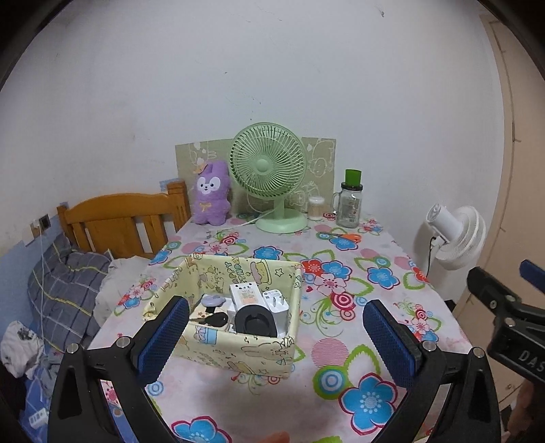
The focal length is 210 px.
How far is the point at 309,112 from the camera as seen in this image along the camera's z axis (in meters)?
0.64

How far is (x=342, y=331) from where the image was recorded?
315mm

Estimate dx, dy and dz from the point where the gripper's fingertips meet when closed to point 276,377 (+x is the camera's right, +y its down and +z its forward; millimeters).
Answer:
(2, 160, 117)

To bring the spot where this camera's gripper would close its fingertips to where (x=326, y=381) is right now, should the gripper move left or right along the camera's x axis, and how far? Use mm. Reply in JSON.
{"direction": "right", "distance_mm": 72}

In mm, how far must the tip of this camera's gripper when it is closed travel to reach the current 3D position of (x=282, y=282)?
218

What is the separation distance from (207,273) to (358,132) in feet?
2.27

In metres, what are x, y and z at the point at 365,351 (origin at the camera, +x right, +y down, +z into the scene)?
(0.143, 0.179, 0.273)

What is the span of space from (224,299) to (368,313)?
31.7 cm

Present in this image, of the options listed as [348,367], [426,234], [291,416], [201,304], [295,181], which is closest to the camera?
[291,416]

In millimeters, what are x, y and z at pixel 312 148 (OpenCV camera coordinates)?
(136, -324, 697)

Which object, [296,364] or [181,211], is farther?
[181,211]

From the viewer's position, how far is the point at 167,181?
0.75m

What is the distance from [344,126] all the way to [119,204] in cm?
99.8

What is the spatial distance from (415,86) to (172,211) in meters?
1.13

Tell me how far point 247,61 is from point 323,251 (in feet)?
2.31

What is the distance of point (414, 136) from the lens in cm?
64.2

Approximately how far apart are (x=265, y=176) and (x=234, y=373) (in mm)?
456

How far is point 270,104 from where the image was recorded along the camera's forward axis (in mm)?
627

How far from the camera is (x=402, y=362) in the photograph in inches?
2.42

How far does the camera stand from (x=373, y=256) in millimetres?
514

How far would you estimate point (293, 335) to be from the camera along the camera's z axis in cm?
20.7

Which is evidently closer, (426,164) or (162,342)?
(162,342)

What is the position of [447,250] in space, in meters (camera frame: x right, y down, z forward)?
(0.705, 0.052, 0.643)

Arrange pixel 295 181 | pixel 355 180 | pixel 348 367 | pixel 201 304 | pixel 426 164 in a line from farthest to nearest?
1. pixel 426 164
2. pixel 355 180
3. pixel 295 181
4. pixel 201 304
5. pixel 348 367

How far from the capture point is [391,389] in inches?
8.02

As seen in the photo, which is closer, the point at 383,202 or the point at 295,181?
the point at 295,181

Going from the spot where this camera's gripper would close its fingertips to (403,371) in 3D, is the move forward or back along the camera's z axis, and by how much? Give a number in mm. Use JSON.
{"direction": "back", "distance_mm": 71}
